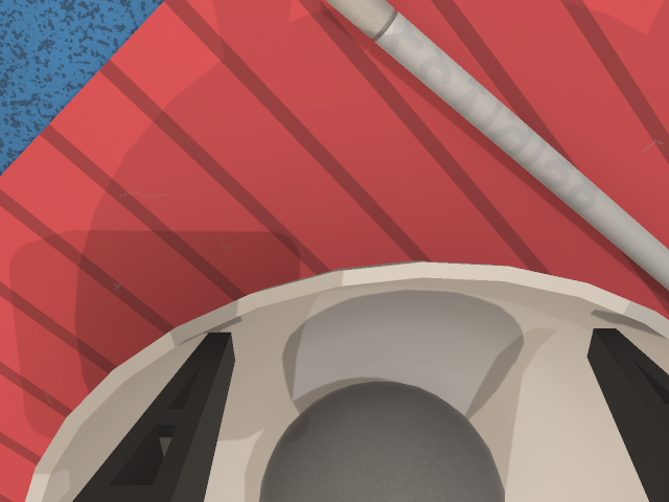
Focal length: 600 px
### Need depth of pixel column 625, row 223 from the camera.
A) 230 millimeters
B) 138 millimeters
B

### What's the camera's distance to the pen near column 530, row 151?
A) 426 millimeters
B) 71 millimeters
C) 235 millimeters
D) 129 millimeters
D

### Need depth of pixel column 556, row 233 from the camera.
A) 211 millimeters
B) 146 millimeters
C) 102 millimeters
B

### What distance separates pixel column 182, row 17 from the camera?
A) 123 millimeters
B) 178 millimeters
A

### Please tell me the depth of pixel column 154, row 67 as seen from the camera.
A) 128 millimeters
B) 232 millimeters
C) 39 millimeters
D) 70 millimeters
A

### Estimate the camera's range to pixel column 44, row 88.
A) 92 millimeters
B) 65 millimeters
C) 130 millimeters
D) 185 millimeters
C

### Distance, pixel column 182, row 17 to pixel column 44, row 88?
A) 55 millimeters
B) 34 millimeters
B

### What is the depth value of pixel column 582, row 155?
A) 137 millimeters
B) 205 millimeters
A

